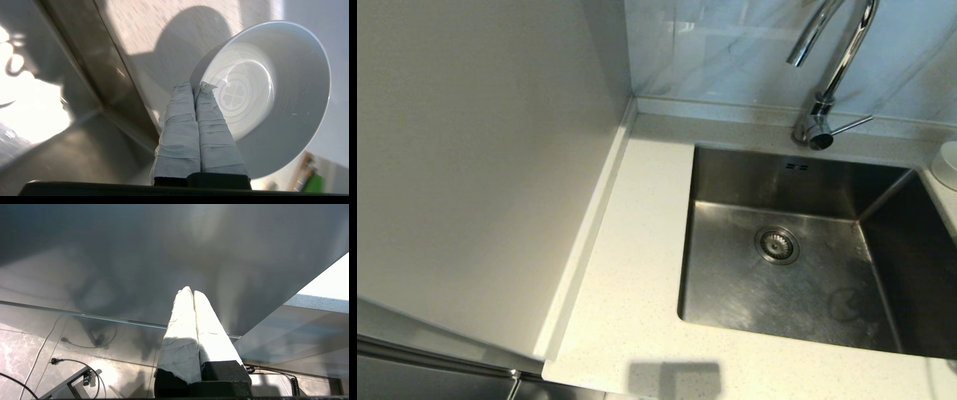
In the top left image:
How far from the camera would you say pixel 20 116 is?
29.1 cm

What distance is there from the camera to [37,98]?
0.969ft

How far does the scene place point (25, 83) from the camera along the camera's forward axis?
288 millimetres
